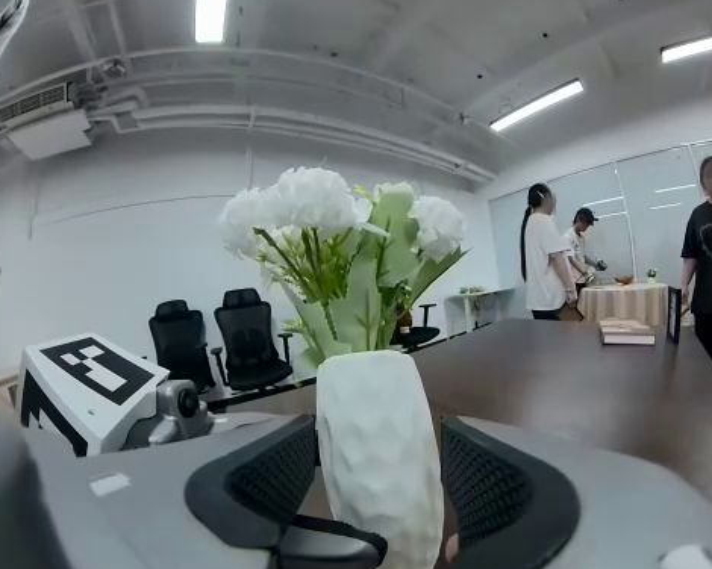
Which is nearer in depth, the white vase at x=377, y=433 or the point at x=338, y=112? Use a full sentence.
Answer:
Of the white vase at x=377, y=433 and the point at x=338, y=112, the camera is closer to the white vase at x=377, y=433.
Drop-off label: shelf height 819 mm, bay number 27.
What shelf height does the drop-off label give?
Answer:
819 mm
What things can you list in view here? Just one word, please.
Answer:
Chairs
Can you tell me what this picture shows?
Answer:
A gripper is around a textured white container of white flowers in a bright room, with people standing off to the right.
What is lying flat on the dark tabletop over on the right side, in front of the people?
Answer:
A book
